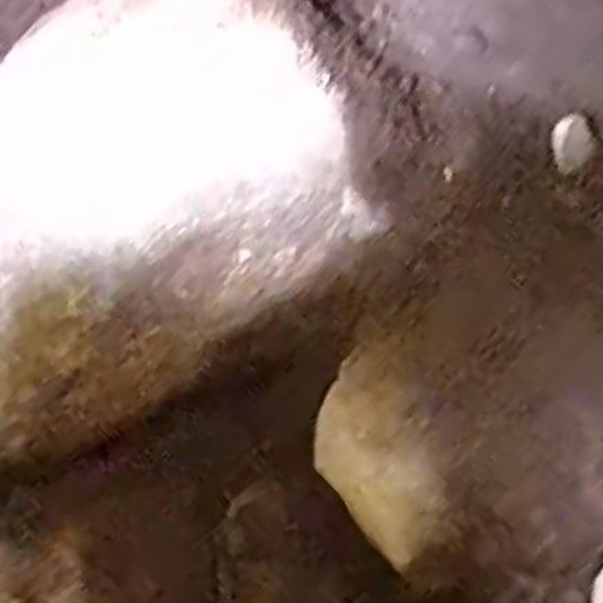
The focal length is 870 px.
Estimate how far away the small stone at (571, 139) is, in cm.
46.9
